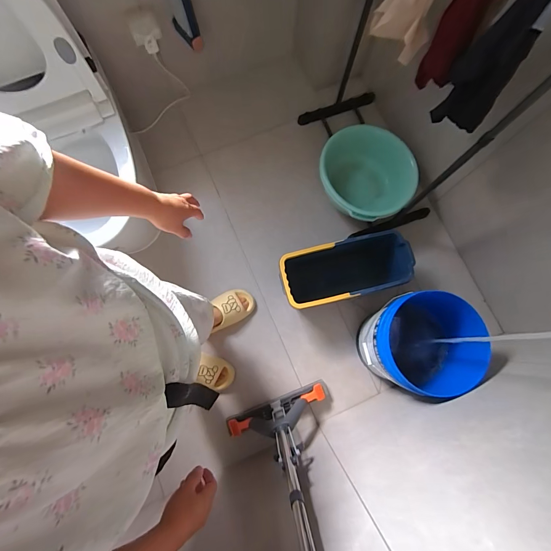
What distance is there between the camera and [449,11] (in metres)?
0.741

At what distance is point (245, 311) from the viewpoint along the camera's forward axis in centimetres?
129.5

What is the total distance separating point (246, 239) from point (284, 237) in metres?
0.163

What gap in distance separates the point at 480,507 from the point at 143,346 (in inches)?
21.84

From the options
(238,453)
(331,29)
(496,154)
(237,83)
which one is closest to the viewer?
(496,154)

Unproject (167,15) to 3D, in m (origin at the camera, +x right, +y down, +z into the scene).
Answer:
(-0.387, -0.933, 1.180)

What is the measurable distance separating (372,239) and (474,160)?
16.21 inches

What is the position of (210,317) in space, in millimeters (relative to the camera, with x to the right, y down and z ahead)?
(-182, 118, 927)

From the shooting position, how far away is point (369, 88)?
5.129 feet

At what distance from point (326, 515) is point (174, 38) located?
1826 mm

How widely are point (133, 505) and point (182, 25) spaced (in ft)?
4.733

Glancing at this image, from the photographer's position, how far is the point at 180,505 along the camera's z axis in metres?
0.463

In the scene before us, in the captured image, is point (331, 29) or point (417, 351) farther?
point (331, 29)

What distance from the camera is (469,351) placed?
1.047 m

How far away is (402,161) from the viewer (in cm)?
131.1

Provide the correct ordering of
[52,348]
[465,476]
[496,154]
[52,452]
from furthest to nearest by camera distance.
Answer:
[496,154] > [465,476] > [52,348] > [52,452]

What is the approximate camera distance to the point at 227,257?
4.521ft

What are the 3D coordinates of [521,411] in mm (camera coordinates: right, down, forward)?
(527, 291, 706)

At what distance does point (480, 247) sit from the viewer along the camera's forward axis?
50.69 inches

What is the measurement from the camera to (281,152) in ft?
4.836

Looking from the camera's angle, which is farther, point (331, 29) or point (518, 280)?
point (331, 29)

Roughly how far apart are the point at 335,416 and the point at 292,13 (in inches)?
64.13

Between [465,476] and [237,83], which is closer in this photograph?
[465,476]
